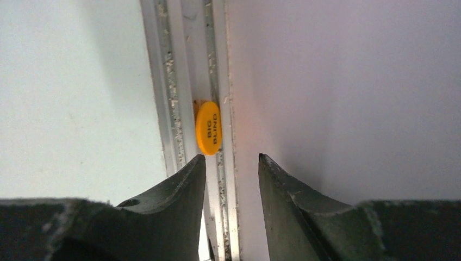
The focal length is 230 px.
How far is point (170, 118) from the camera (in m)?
0.187
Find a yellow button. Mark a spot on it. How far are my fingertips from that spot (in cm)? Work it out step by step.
Where the fingertips would meet: at (231, 158), depth ≈ 14.9 cm
Yellow button: at (209, 131), depth ≈ 20.8 cm
Forward = object depth - fingertip depth = 20.8 - 14.9 = 5.9 cm
Right of the fingertips ≈ -2.0 cm
Down from the fingertips ≈ -1.7 cm
Distance = √(forward² + right² + down²) = √(5.9² + (-2.0)² + (-1.7)²) = 6.5 cm
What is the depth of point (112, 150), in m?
0.157
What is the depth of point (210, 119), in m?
0.209
